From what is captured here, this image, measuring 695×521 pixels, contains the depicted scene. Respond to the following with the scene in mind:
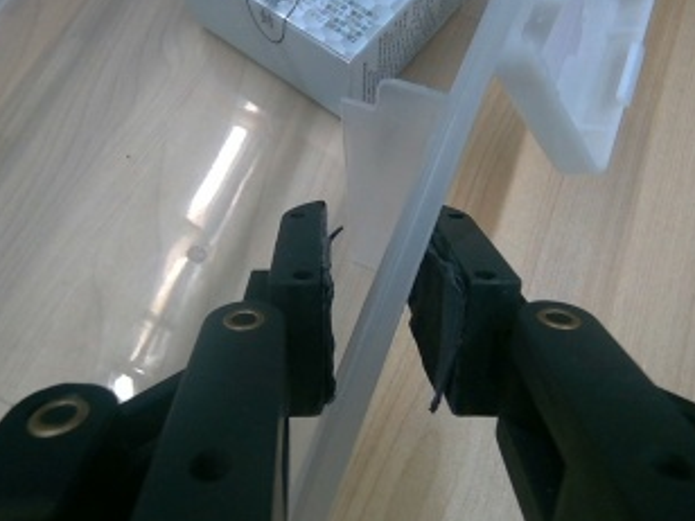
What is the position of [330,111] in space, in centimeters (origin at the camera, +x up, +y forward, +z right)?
(5.9, 19.5, -0.7)

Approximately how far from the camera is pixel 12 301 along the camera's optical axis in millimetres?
175

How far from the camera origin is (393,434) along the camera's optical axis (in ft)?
0.519

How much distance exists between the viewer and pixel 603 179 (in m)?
0.185

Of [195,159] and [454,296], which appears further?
[195,159]

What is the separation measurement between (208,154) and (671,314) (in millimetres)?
178

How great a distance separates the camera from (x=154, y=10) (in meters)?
0.214

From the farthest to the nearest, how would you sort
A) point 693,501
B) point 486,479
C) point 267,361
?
point 486,479, point 267,361, point 693,501

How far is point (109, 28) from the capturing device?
0.212m

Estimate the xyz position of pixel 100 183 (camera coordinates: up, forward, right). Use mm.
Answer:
(30, 189, -97)

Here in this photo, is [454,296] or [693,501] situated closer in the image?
[693,501]

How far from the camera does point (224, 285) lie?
0.575 ft

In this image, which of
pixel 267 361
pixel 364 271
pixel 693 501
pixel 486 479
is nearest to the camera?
pixel 693 501

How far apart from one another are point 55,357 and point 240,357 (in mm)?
134

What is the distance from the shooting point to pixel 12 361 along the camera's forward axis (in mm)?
169

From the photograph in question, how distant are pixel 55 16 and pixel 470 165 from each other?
19.4cm

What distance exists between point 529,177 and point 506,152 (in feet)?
0.043

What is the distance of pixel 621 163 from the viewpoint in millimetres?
187

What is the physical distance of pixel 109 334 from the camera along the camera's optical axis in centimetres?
17.1

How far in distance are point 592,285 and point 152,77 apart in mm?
191

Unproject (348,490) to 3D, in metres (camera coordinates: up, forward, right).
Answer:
(-0.072, 0.153, 0.000)

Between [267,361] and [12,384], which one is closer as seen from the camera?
[267,361]

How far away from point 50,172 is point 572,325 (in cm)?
19.6
